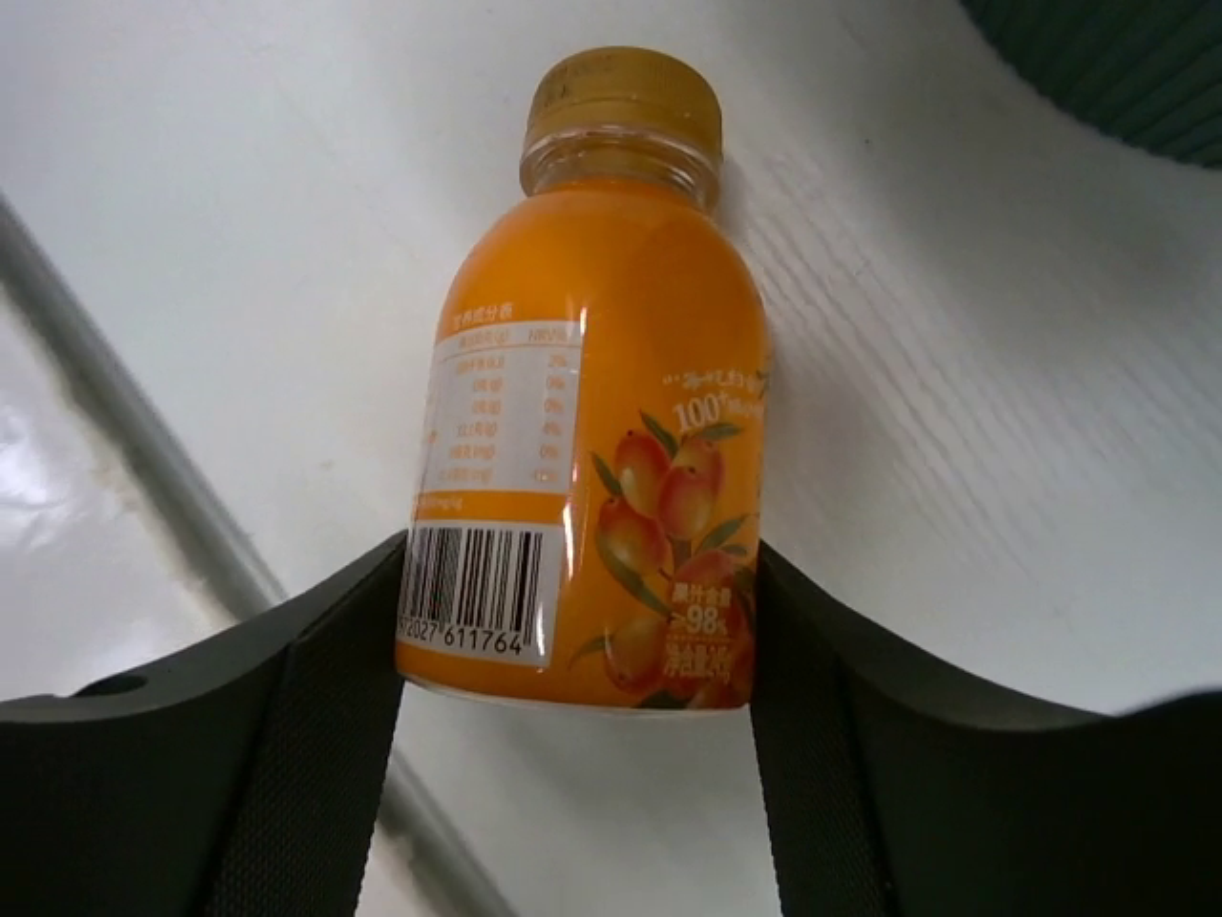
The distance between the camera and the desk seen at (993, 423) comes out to 16.6 cm.
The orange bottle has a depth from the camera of 11.1 cm.
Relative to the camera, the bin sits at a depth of 13.1 cm.
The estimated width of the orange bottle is 5.8 cm.
